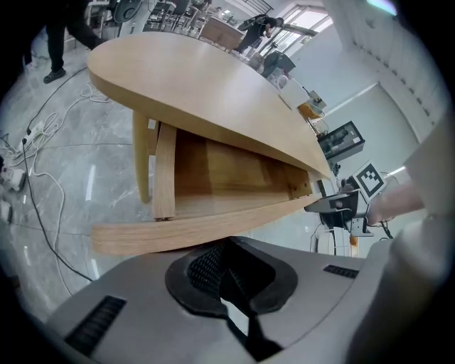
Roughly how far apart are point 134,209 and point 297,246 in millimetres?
1330

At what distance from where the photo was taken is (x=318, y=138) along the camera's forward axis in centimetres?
200.5

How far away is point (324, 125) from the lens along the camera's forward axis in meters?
1.91

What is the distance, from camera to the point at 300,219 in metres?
1.06

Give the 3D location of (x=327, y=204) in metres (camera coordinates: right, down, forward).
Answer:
(0.221, 0.055, 0.187)

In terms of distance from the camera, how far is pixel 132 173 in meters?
0.39

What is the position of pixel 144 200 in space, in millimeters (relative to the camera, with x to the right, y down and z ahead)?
(-348, 81, 360)

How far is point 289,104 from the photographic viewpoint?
35.0cm

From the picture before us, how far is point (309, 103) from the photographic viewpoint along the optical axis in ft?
5.26

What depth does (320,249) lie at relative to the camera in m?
0.96

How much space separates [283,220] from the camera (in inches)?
34.50

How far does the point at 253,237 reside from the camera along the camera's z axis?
2.122ft

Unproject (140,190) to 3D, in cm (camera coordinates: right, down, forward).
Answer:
(-30.5, 3.6, 29.7)
